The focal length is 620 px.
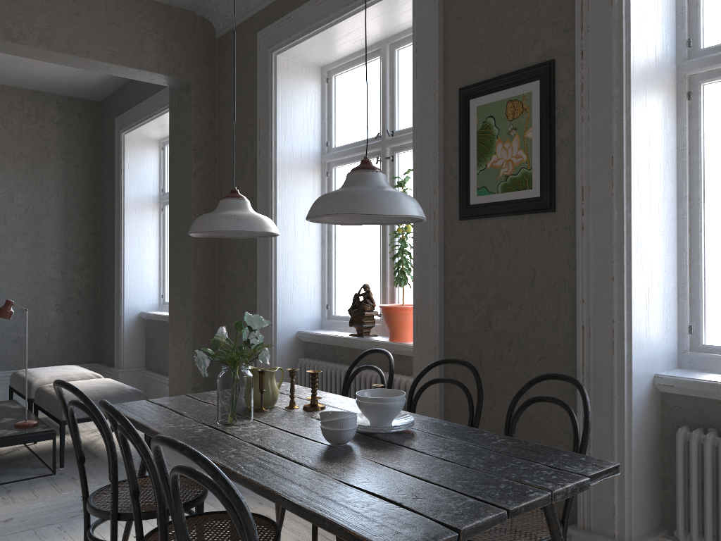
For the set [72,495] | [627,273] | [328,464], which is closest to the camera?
[328,464]

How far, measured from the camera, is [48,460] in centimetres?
434

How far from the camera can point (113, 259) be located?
6817 millimetres

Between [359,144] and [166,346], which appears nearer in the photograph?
[359,144]

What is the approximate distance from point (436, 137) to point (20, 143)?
560 cm

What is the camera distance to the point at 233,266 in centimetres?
466

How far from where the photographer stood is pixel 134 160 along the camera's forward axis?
21.7 ft

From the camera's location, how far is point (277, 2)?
4.20 m

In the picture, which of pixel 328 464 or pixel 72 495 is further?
pixel 72 495

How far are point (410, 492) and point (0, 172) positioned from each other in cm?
665

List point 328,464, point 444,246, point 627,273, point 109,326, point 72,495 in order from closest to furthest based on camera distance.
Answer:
point 328,464
point 627,273
point 444,246
point 72,495
point 109,326

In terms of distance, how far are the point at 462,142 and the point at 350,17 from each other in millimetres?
1241

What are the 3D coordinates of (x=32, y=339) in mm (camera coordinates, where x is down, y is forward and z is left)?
(749, 6732, 3837)

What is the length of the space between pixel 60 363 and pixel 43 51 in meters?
3.95

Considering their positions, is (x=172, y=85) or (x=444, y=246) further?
(x=172, y=85)

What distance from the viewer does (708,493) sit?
7.13 ft

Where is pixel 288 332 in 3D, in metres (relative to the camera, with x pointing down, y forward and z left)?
(0.42, 4.24, 0.67)

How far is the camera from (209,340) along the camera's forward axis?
15.8 feet

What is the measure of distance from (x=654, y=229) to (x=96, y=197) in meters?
6.51

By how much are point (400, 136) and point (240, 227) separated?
63.6 inches

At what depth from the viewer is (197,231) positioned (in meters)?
2.49

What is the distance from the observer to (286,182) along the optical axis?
4235 millimetres

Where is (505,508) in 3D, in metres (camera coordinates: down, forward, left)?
(0.57, 1.49, -0.28)
